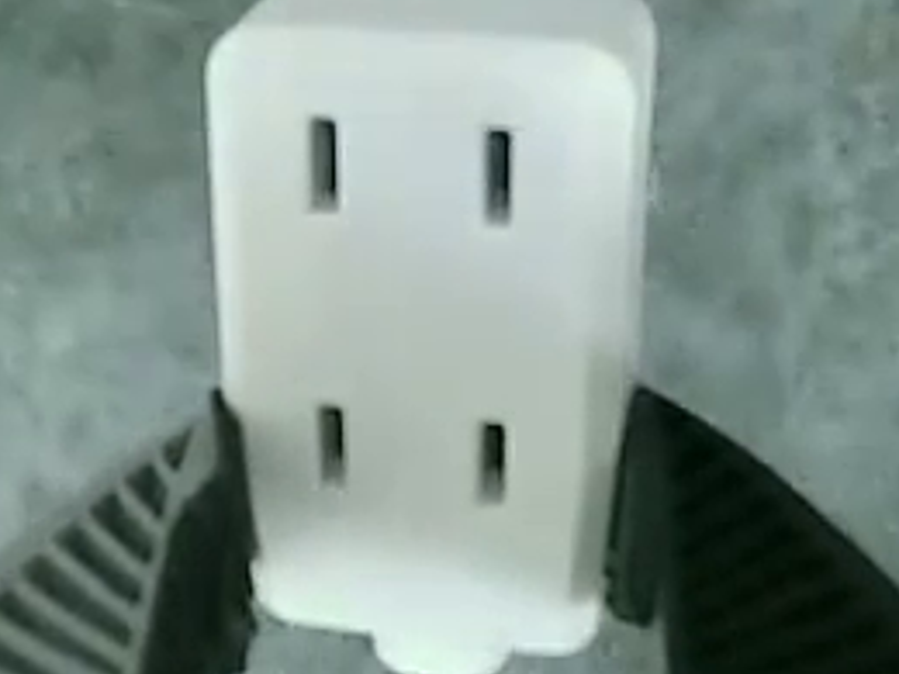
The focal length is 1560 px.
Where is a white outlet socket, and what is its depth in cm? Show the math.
Position in the image: (430, 271)
Opposite edges: (218, 318), (639, 338)
Size in pixels = sqrt((639 - 218)^2 + (338 - 318)^2) = 421 px
Real size: about 3.1 cm
Distance = focal length * real size / size in pixels = 1560 * 3.1 / 421 = 11.5 cm
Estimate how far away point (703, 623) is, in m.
0.095
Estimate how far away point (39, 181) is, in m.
0.141
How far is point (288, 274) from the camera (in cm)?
11.2
